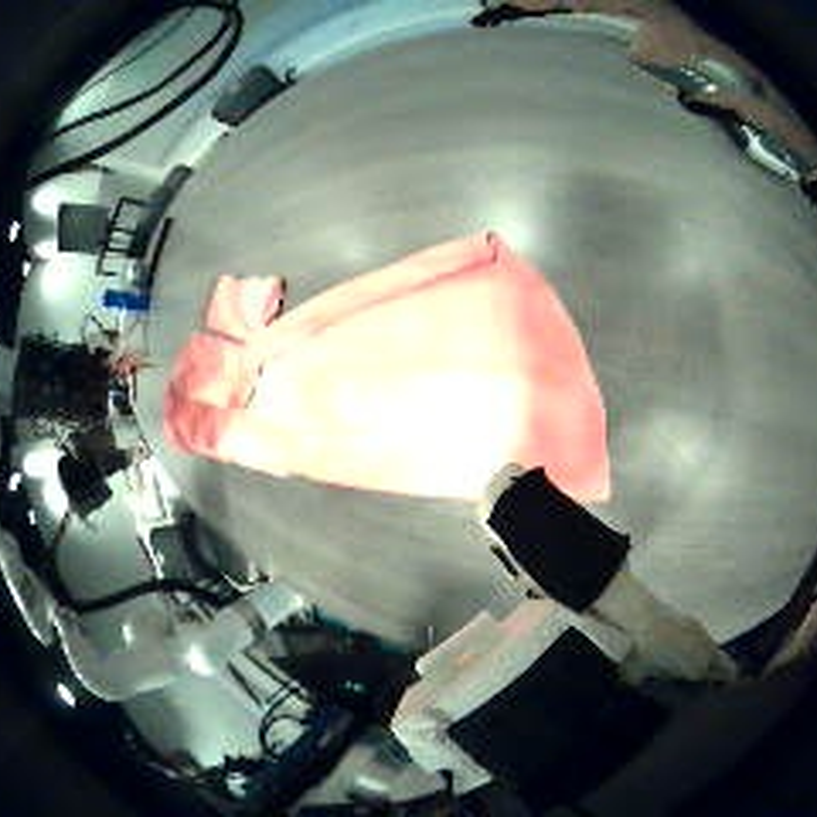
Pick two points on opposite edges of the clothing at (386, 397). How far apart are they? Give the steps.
Actual span ≈ 21.9 cm
Edges: (386, 267), (386, 488)
Span in pixels = 488 − 267 = 221 px
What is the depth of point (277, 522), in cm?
35.7
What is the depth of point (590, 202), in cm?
17.5
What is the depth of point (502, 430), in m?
0.213
